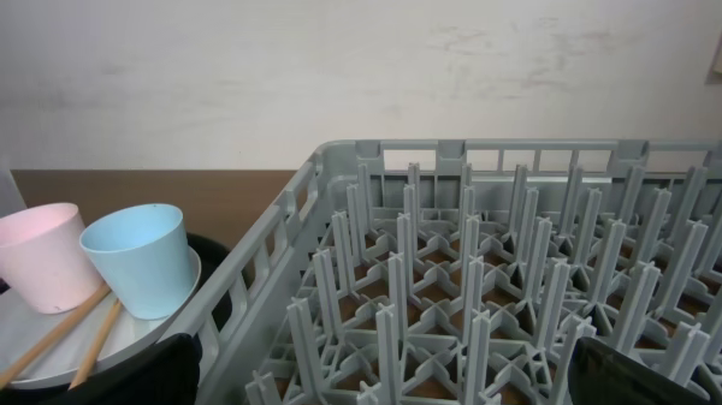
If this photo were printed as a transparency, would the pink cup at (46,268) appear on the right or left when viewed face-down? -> Right.
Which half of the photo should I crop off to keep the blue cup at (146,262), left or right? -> Right.
